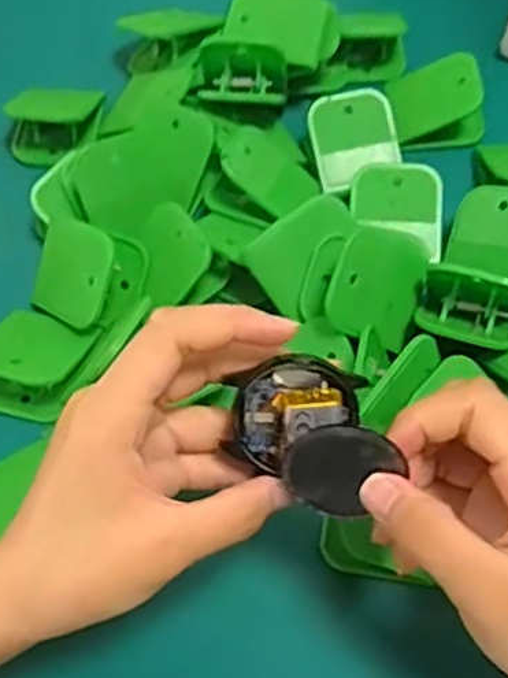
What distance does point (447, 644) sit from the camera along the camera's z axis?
0.314m

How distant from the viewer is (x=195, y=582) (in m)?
0.334

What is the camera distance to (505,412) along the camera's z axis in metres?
0.252

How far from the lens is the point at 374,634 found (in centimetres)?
32.0

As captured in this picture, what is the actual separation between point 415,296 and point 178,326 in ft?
0.536

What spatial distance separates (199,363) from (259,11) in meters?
0.272

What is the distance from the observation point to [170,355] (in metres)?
0.257

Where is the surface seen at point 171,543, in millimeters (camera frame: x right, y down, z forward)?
(-27, 68, 255)

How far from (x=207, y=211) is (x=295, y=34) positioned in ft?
0.390

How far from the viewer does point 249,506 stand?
266 mm

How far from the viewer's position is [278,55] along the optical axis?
442mm

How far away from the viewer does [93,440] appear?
25.2cm

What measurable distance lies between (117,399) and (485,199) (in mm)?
237

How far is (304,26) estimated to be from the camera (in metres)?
0.465

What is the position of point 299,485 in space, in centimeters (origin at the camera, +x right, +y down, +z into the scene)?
(1.6, 5.2, 27.1)

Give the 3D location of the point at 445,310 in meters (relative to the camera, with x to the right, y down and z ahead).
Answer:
(0.092, -0.013, 0.377)

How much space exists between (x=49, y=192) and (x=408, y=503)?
10.37 inches
